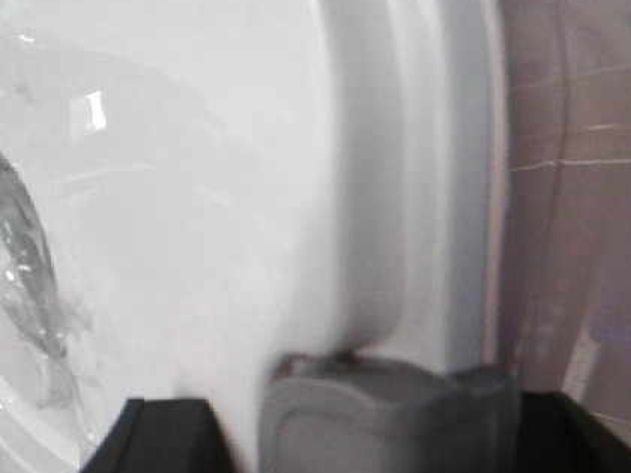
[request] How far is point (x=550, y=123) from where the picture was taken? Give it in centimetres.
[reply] 9.8
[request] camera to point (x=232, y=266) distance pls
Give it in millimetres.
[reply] 107
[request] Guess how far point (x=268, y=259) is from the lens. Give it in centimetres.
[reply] 9.9
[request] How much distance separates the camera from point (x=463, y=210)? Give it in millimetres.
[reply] 87
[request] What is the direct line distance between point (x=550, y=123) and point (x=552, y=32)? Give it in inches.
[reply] 0.5
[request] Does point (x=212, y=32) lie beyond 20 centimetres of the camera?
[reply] no
